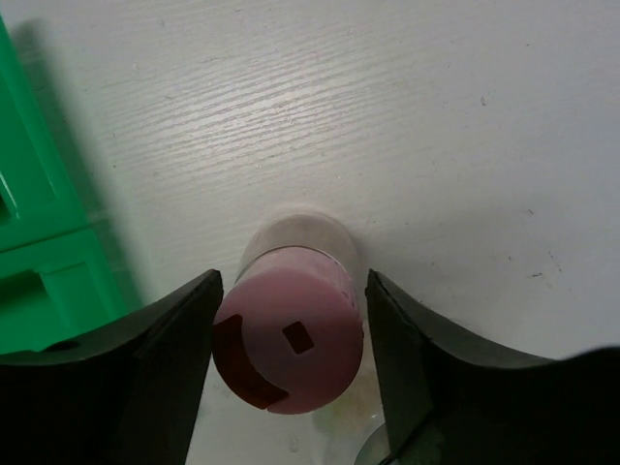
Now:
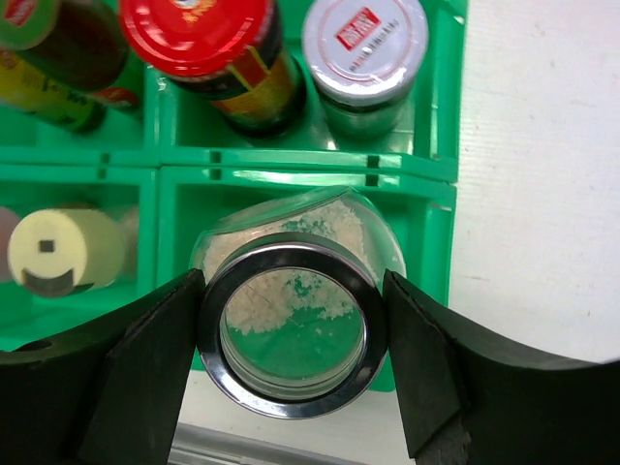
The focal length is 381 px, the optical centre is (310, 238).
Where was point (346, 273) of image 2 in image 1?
moved
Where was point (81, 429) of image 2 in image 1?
on the gripper
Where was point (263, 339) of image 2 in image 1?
out of view
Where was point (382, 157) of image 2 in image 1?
out of view
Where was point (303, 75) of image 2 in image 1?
out of view
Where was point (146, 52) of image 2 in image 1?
out of view
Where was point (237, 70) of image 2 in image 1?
out of view
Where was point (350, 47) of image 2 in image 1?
out of view
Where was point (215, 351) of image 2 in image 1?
moved
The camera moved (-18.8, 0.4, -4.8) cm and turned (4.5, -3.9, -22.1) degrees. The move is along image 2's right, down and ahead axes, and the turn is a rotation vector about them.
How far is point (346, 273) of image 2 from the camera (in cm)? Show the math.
In image 1: it moved, so can't triangulate
Depth by eye ≈ 12.5 cm
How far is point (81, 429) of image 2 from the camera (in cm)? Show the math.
In image 1: it moves with the camera, so can't triangulate
Depth by eye ≈ 6.9 cm
